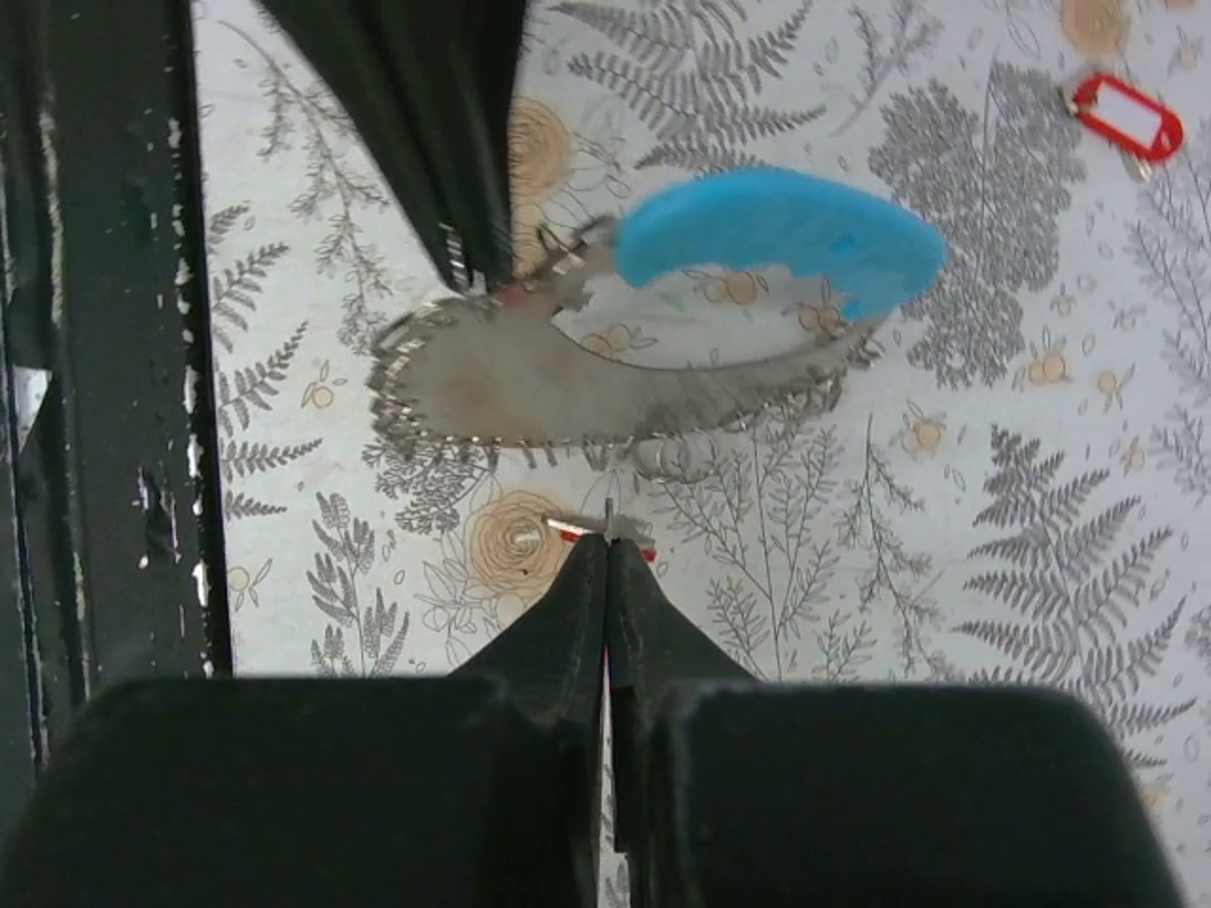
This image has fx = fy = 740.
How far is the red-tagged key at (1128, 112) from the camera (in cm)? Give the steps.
Physical size ≈ 2.3 cm
Edges: (1111, 141), (1140, 93)
Apparent size = √((1140 - 1111)² + (141 - 93)²) = 56 px
Depth = focal length × physical size / apparent size = 740 × 2.3 / 56 = 30.4 cm
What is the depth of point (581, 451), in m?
0.280
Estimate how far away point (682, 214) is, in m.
0.166
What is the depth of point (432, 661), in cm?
27.5
